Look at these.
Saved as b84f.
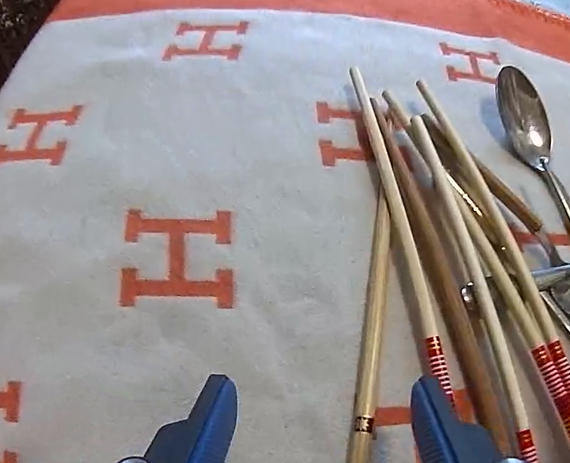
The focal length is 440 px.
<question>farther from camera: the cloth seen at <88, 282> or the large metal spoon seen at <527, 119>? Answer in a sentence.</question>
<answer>Depth comparison of the cloth seen at <88, 282> and the large metal spoon seen at <527, 119>: the farther is the large metal spoon.</answer>
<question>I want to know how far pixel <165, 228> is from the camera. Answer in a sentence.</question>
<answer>In camera coordinates, pixel <165, 228> has a depth of 0.179 m.</answer>
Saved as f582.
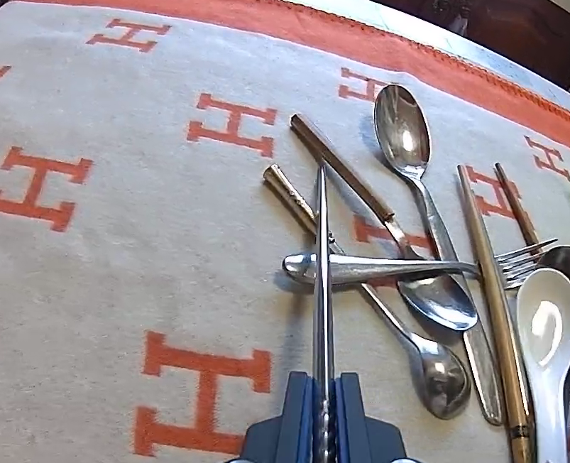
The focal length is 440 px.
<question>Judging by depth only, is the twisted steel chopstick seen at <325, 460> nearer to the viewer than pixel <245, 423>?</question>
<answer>yes</answer>
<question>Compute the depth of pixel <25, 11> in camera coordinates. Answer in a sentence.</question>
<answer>From where the picture was taken, pixel <25, 11> is about 0.266 m away.</answer>
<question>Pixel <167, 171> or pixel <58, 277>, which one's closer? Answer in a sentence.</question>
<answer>Looking at pixel <58, 277> and pixel <167, 171>, what sits nearer the lens is pixel <58, 277>.</answer>
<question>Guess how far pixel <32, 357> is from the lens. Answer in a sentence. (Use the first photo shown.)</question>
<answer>Seen from the camera, pixel <32, 357> lies at a depth of 0.145 m.</answer>
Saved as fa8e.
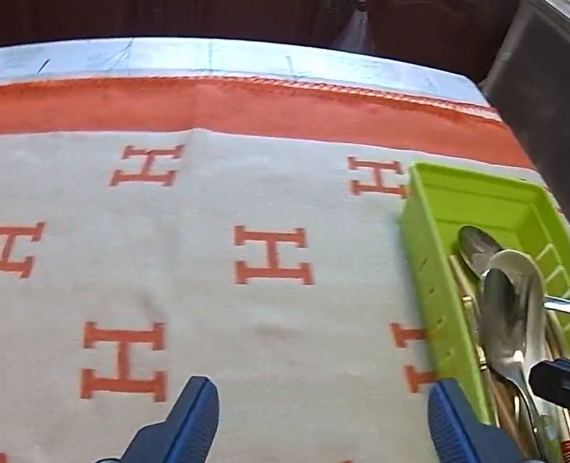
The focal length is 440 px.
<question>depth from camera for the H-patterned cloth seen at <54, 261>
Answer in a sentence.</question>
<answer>Looking through the camera, the H-patterned cloth seen at <54, 261> is about 0.240 m away.</answer>
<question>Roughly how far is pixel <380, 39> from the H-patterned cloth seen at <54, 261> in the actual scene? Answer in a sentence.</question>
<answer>The distance of pixel <380, 39> from the H-patterned cloth seen at <54, 261> is about 0.834 m.</answer>
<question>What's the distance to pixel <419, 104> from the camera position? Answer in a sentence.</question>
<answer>Measured from the camera, pixel <419, 104> is 0.424 m away.</answer>
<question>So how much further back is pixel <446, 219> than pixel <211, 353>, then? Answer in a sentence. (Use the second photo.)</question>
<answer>Pixel <446, 219> sits deeper in the scene than pixel <211, 353>, by 0.081 m.</answer>
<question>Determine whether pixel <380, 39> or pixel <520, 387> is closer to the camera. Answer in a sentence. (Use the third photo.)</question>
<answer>Out of pixel <380, 39> and pixel <520, 387>, closest to the camera is pixel <520, 387>.</answer>
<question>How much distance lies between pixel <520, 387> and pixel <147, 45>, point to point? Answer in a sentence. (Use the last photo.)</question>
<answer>Taking depth into account, pixel <520, 387> and pixel <147, 45> are 0.470 m apart.</answer>
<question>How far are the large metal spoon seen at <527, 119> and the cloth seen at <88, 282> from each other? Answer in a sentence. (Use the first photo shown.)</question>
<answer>From the large metal spoon seen at <527, 119> to the cloth seen at <88, 282> it is 0.235 m.</answer>
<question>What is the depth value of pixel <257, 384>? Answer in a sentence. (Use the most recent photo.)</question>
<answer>From the lens, pixel <257, 384> is about 0.211 m away.</answer>
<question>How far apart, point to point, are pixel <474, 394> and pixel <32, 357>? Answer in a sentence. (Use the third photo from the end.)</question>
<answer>The 3D distance between pixel <474, 394> and pixel <32, 357> comes to 0.173 m.</answer>
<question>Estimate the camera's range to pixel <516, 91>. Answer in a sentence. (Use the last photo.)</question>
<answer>The depth at pixel <516, 91> is 0.807 m.</answer>
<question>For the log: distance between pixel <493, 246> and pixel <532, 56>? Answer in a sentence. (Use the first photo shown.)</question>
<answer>The straight-line distance between pixel <493, 246> and pixel <532, 56> is 0.202 m.</answer>
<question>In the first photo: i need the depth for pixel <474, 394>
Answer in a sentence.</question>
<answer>Along the camera's viewing axis, pixel <474, 394> is 0.147 m out.</answer>
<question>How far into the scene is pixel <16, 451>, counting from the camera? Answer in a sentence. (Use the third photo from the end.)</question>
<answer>Pixel <16, 451> appears at a camera distance of 0.125 m.</answer>
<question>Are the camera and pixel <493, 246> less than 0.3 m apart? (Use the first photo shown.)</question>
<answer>yes</answer>
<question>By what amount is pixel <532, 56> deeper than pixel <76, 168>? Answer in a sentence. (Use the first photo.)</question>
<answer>The range offset of pixel <532, 56> beyond pixel <76, 168> is 0.087 m.</answer>
